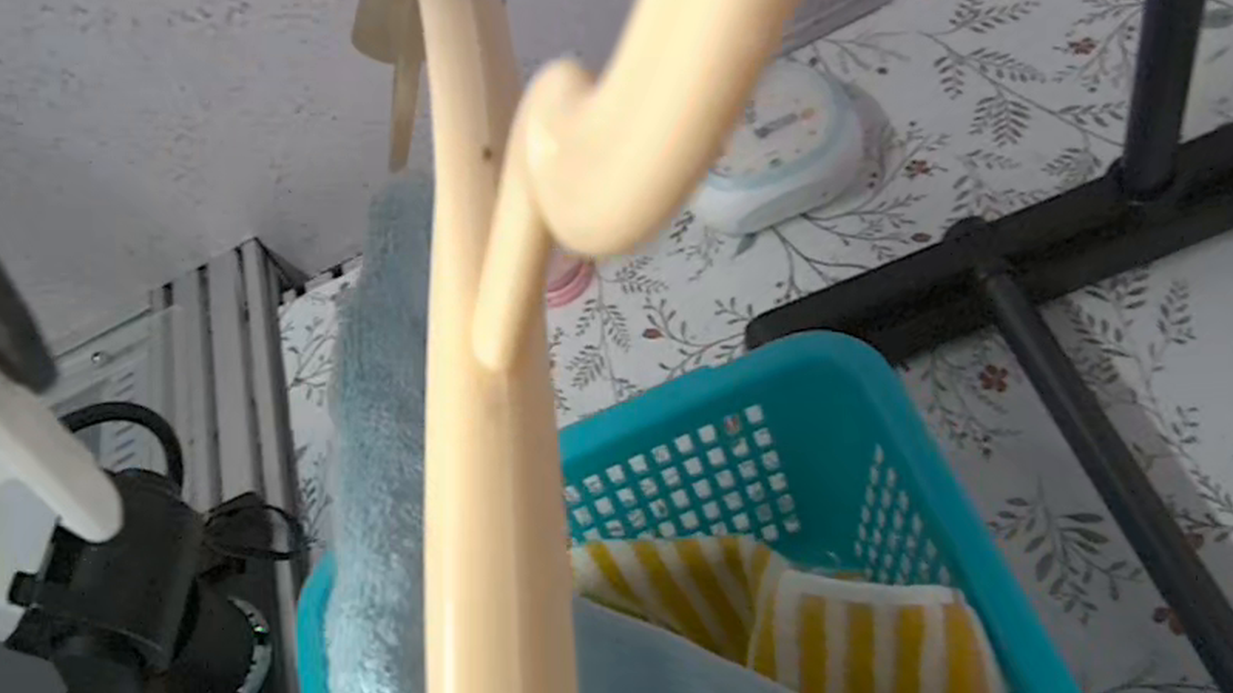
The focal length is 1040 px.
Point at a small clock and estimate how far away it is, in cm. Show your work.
Pixel: (787, 165)
Edges: (755, 230), (838, 84)
Apparent size = √((838 - 755)² + (230 - 84)²) = 168 px
Real size ≈ 9.4 cm
Distance = focal length · real size / apparent size = 1040 · 9.4 / 168 = 58.2 cm
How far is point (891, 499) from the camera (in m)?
0.407
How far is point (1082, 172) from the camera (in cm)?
54.6
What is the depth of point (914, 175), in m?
0.585
